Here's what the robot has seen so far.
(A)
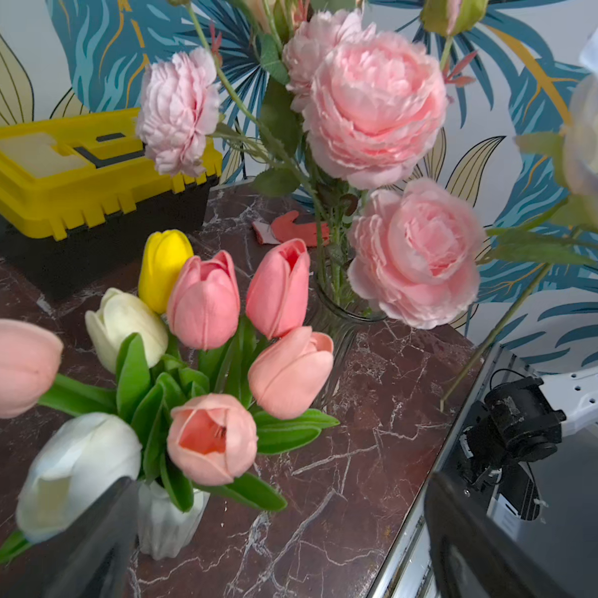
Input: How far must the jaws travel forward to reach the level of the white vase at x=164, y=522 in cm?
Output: 9.1cm.
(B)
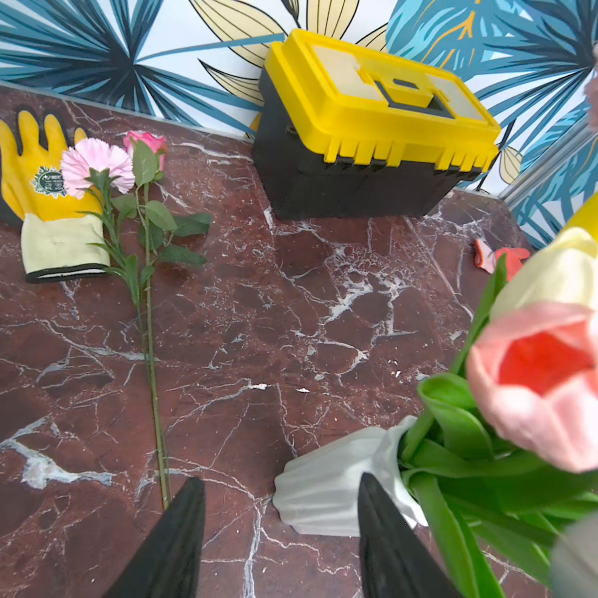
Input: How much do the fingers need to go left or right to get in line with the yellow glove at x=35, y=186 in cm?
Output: 27.2cm left.
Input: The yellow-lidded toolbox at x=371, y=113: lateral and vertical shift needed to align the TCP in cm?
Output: 10.8cm right, 9.1cm up.
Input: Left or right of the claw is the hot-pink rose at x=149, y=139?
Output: Left.
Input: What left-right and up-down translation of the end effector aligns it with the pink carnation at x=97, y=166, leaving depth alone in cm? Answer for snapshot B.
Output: 20.3cm left, 4.2cm up.
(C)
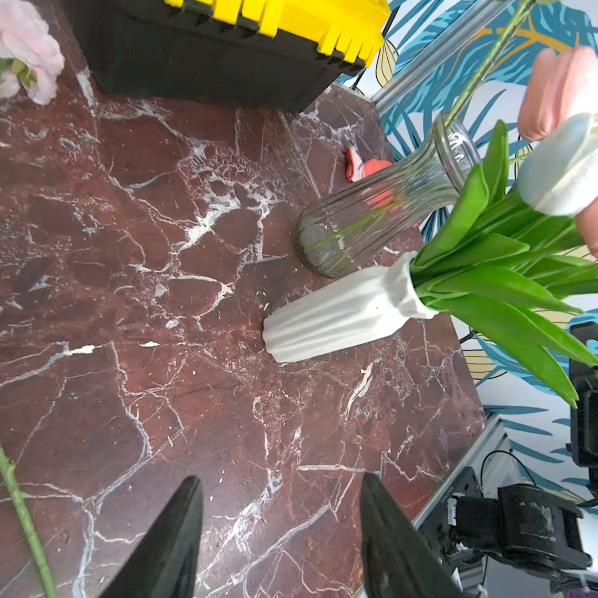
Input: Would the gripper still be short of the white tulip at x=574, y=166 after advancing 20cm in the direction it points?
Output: No.
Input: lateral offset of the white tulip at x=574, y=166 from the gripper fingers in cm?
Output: 12.5cm right.
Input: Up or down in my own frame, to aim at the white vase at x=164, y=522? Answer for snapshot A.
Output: Down.
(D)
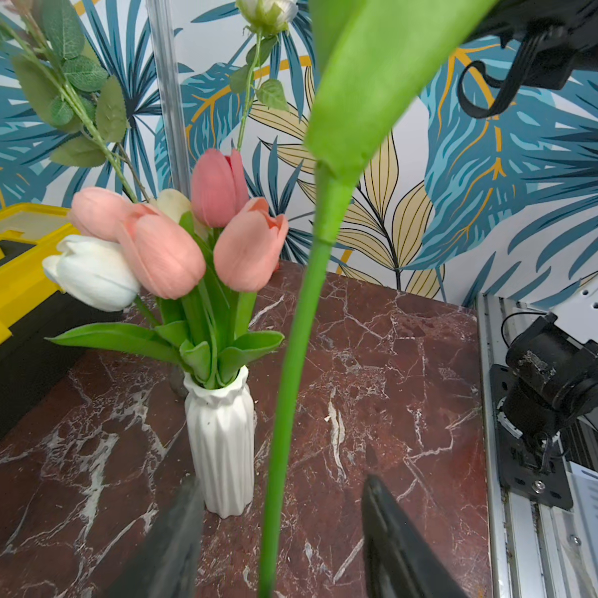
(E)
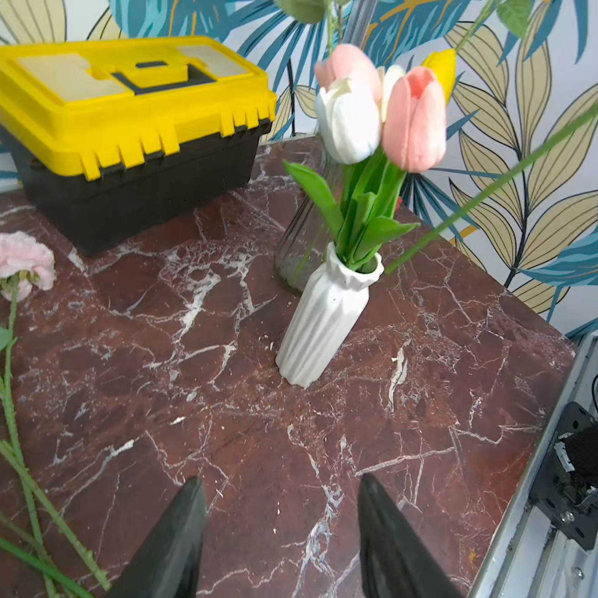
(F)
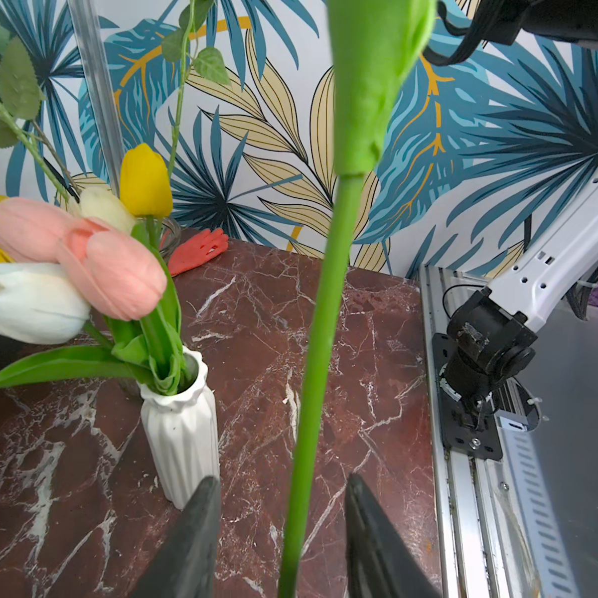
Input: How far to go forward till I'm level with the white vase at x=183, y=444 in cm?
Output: 13.1cm.
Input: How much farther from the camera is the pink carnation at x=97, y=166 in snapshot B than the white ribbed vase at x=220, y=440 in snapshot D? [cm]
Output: 9.0cm.
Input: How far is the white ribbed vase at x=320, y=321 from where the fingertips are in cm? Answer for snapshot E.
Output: 23.2cm.
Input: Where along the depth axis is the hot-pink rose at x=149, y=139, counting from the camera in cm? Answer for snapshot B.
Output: 41.7cm.
